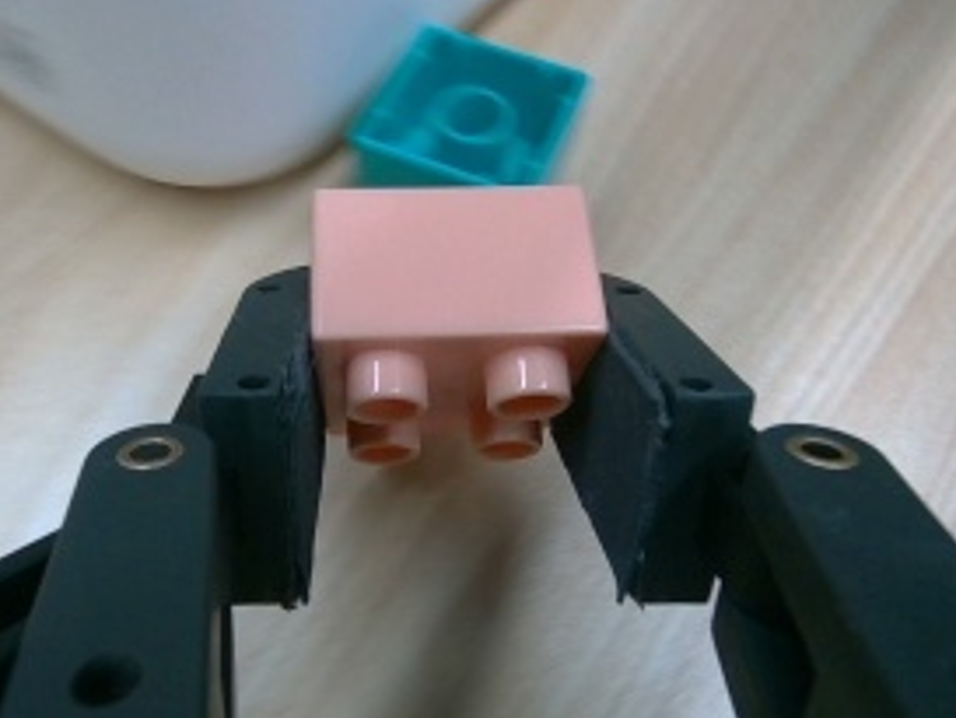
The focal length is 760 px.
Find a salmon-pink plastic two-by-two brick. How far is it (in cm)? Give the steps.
Location: (460, 316)
Opposite edges: (313, 328), (603, 323)
Size in the image = √((603 - 313)² + (328 - 323)²) = 290 px
Real size ≈ 3.4 cm
Distance = focal length · real size / size in the image = 760 · 3.4 / 290 = 8.9 cm
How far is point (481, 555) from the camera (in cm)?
11.7
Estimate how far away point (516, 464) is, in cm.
12.4
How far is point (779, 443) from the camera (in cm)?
7.5
